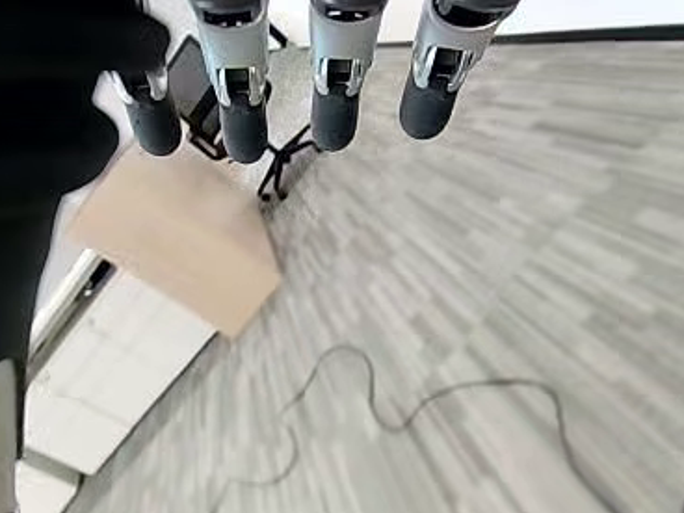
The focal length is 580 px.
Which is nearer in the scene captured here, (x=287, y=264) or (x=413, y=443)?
(x=413, y=443)

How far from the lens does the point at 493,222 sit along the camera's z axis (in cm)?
151.1

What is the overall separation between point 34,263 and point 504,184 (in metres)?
1.578

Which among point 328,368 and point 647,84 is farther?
point 328,368

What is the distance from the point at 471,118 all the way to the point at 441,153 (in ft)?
0.449

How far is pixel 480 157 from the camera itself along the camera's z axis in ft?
5.763

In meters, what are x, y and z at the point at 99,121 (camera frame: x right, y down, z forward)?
(-0.025, -0.014, 0.058)

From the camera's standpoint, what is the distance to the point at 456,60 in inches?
5.72

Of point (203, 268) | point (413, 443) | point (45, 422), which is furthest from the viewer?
point (45, 422)

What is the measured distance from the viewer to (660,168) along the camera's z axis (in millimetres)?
1211

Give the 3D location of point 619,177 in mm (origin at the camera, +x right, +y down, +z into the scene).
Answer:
(534, -153, 1282)

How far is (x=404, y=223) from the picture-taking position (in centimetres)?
185.8

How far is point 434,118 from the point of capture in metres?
0.194

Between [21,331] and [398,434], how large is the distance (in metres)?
1.281

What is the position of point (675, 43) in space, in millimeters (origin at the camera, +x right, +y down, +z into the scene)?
(690, -448, 1406)

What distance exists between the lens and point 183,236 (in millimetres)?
2242

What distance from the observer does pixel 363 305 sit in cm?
173.6

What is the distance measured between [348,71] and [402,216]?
176.0cm

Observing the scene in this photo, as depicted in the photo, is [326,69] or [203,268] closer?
[326,69]

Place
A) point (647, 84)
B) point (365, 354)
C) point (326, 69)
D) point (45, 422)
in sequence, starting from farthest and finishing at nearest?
point (45, 422) → point (365, 354) → point (647, 84) → point (326, 69)

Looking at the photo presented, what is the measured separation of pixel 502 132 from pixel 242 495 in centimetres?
123.8

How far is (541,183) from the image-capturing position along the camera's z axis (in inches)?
57.34

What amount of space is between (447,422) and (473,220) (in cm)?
57.6
